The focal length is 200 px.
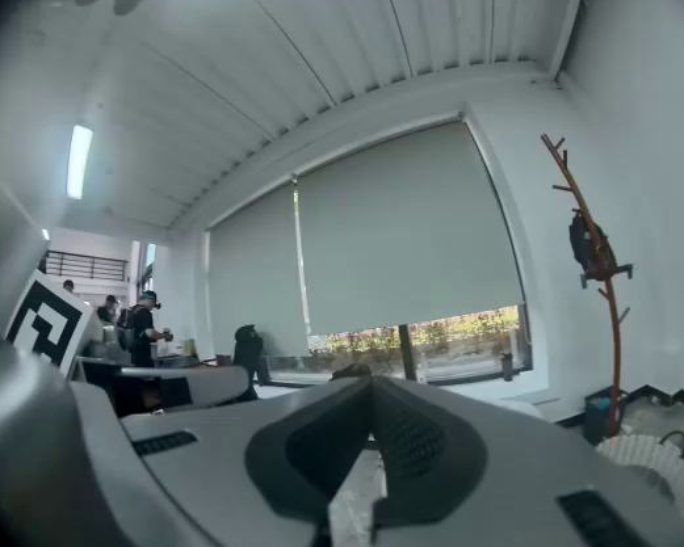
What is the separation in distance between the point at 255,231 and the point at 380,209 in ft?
4.799

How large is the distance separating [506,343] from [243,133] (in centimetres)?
294.6

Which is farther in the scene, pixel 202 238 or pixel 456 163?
pixel 202 238

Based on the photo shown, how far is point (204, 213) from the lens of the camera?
248.8 cm

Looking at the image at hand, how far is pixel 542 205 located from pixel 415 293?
1.034 meters

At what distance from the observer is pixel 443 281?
124.0 cm

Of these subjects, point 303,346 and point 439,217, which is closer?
point 439,217

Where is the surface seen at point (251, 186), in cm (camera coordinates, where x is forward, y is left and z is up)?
(212.7, 105.3, 98.4)

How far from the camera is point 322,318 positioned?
1663 millimetres

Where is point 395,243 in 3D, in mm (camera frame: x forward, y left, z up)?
(1424, -397, 227)

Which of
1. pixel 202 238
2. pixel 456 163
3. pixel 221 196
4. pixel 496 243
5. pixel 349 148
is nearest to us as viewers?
pixel 496 243

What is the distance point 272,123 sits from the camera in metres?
1.634

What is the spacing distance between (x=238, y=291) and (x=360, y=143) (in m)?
2.057

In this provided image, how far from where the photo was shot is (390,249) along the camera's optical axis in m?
1.439

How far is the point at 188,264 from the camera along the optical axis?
2.620 meters

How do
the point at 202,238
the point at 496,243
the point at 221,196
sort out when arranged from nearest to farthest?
the point at 496,243, the point at 221,196, the point at 202,238

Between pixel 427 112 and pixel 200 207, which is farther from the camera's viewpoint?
pixel 200 207

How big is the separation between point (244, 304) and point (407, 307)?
5.864ft

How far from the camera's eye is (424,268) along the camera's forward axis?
1307mm

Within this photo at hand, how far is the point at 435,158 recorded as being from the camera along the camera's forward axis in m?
1.341

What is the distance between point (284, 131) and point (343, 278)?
5.231 feet

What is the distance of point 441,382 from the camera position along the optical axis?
123.4 centimetres

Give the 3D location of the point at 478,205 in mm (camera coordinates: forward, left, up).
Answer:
(1170, -957, 502)
